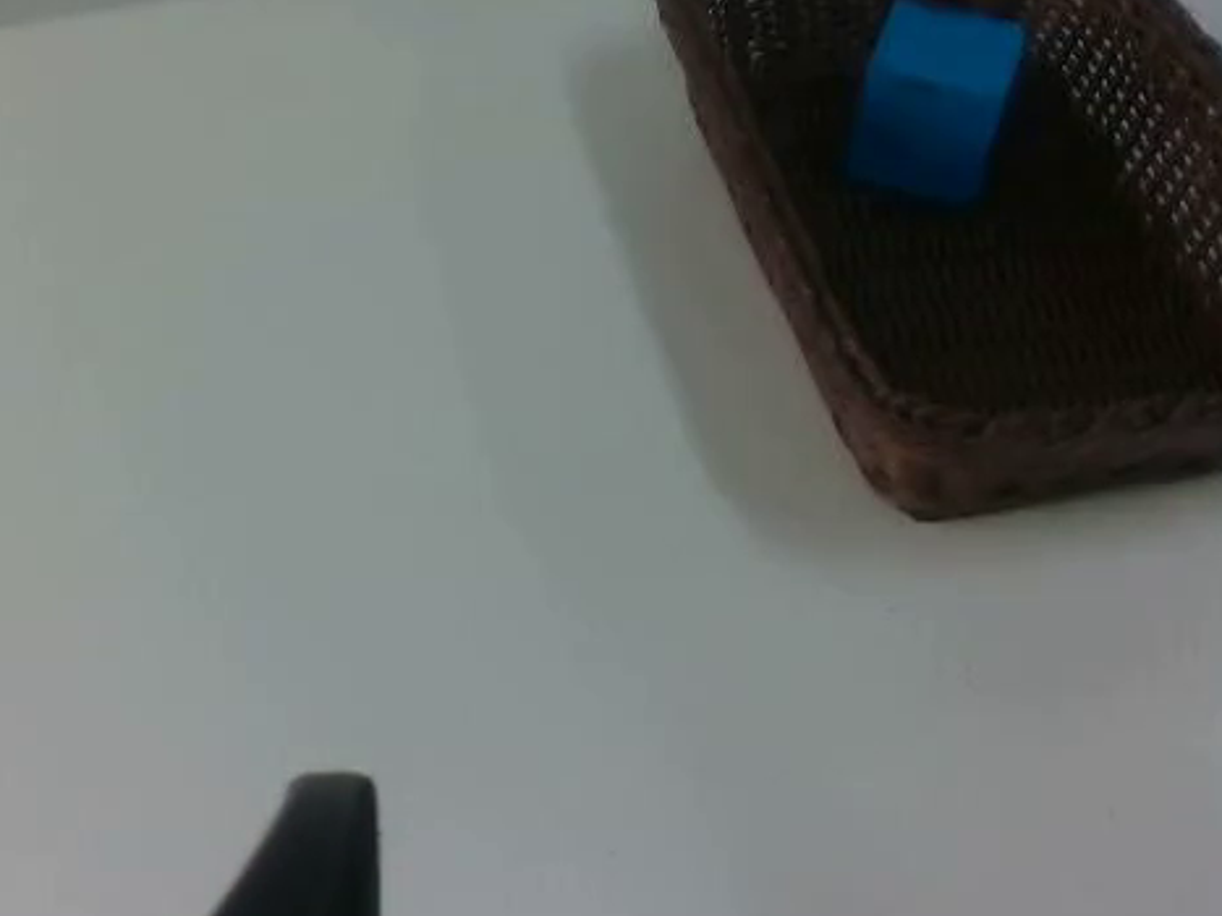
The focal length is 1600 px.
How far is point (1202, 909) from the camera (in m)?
0.434
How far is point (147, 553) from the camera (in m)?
0.524
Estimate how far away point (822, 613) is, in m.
0.503
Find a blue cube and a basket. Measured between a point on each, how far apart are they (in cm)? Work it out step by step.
Blue cube: pixel (938, 98), depth ≈ 57.8 cm
Basket: pixel (964, 312), depth ≈ 58.3 cm
Gap in the image plane ≈ 7.7 cm
Depth gap = 58.3 - 57.8 = 0.5 cm
Straight-line distance = √(gap in the image plane² + depth gap²) = √(7.7² + 0.5²) = 7.7 cm
